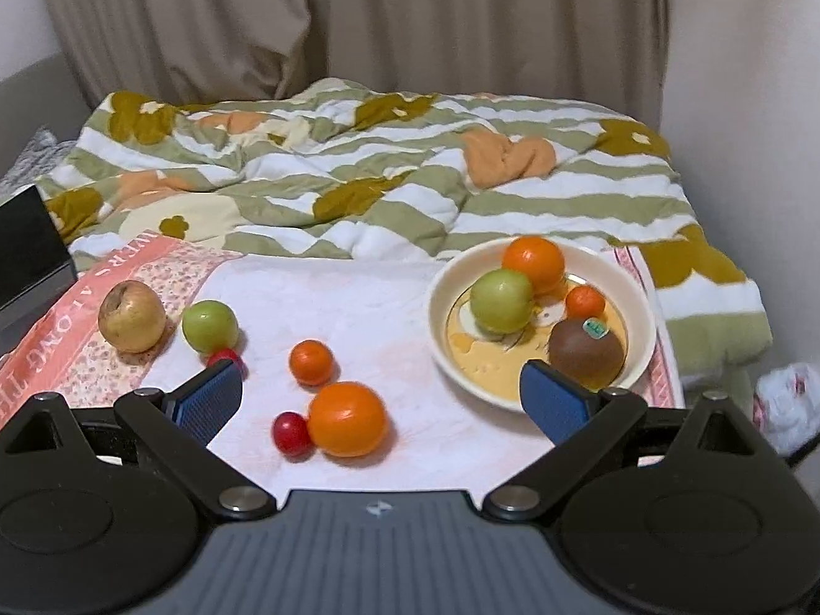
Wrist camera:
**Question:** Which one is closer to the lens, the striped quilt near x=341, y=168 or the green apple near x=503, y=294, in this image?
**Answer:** The green apple

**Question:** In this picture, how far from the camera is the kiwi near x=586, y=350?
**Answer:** 31.8 centimetres

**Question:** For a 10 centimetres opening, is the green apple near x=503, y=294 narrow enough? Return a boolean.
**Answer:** True

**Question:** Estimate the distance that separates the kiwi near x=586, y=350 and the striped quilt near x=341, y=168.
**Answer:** 81.6 centimetres

